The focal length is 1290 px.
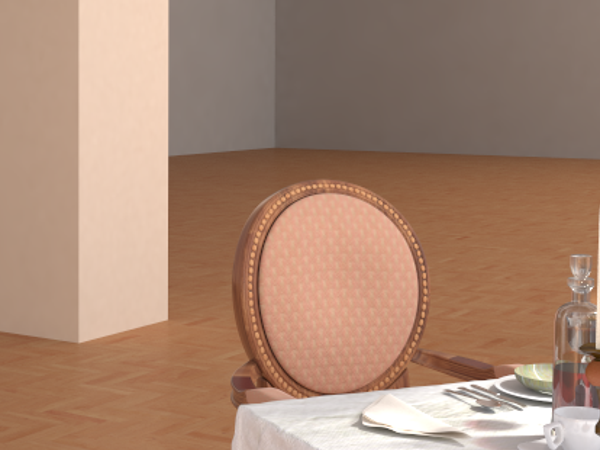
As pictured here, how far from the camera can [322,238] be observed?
2.33 m

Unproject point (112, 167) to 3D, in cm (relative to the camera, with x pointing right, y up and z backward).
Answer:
(-82, 25, -559)

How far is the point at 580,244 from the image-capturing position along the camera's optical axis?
29.8ft

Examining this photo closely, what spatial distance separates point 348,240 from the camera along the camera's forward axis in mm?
2357

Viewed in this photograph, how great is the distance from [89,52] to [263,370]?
3.36 m

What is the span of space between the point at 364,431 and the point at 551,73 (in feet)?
60.2

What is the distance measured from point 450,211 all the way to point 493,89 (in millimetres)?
8952

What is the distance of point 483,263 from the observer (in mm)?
8092

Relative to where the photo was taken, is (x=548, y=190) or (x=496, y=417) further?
(x=548, y=190)

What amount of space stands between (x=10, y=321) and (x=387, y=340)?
141 inches

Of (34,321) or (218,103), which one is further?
(218,103)

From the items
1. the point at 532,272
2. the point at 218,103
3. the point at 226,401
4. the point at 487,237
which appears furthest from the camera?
the point at 218,103

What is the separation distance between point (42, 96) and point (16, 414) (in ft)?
5.45

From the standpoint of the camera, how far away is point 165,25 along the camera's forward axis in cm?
587

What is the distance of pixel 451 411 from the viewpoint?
5.73ft

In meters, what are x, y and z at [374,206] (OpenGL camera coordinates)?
(0.14, 0.04, -2.41)

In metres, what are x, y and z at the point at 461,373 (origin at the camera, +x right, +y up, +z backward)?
(0.29, -0.27, -2.39)

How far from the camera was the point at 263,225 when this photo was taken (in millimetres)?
2300

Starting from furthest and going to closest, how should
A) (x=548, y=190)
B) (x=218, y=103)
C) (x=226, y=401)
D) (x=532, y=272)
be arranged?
1. (x=218, y=103)
2. (x=548, y=190)
3. (x=532, y=272)
4. (x=226, y=401)

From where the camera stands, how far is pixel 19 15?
18.0 ft

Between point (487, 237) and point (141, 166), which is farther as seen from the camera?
point (487, 237)

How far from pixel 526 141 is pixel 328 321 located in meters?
17.8

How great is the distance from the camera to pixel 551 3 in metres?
19.3
